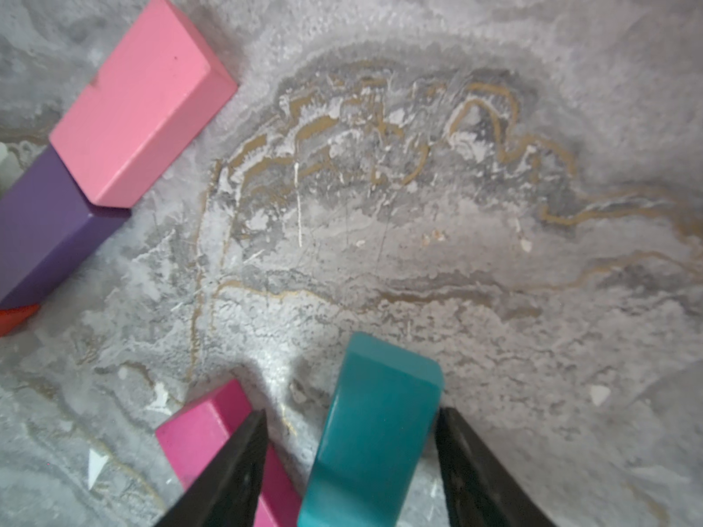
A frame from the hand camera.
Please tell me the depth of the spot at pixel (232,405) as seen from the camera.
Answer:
10.4cm
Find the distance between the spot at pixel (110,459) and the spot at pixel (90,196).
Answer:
10.6cm
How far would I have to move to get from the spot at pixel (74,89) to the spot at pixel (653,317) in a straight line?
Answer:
21.1cm
